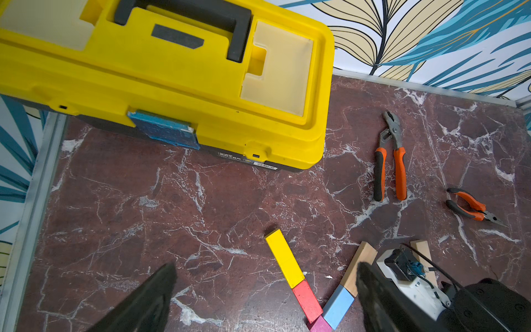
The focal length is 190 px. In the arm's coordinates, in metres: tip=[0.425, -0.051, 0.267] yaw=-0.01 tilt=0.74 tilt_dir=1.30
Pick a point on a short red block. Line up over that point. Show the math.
Short red block: pixel (307, 300)
Going straight down, the gripper lands at: (232, 230)
Offset right in the picture ≈ 0.129 m
Offset up in the picture ≈ -0.108 m
Picture right, in the arm's axes = (cos(yaw), sin(yaw)) = (cos(-0.01), sin(-0.01)) = (1.000, -0.010)
Picture up, in the arm's axes = (-sin(yaw), cos(yaw)) = (0.010, 1.000)
Move = offset right * picture right + offset up * picture up = 0.129 * (1.000, -0.010) + (-0.108) * (0.010, 1.000) = (0.128, -0.109) m
Goal = tip + move = (0.425, -0.051) + (0.128, -0.109) = (0.553, -0.160) m
Distance to move = sqrt(0.128^2 + (-0.109)^2) = 0.168 m
Lined up before moving (within 0.02 m)? 0.168 >= 0.02, so no
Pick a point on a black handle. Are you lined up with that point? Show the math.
Black handle: pixel (238, 41)
Going straight down, the gripper lands at: (232, 230)
Offset right in the picture ≈ -0.013 m, after correcting for the viewing angle (in raw pixels, the point is right of the landing spot)
Offset up in the picture ≈ 0.197 m
Picture right, in the arm's axes = (cos(yaw), sin(yaw)) = (cos(-0.01), sin(-0.01)) = (1.000, -0.010)
Picture up, in the arm's axes = (-sin(yaw), cos(yaw)) = (0.010, 1.000)
Move = offset right * picture right + offset up * picture up = -0.013 * (1.000, -0.010) + 0.197 * (0.010, 1.000) = (-0.011, 0.197) m
Goal = tip + move = (0.425, -0.051) + (-0.011, 0.197) = (0.414, 0.146) m
Distance to move = sqrt((-0.011)^2 + 0.197^2) = 0.197 m
Lined up (within 0.02 m)? 0.197 >= 0.02, so no
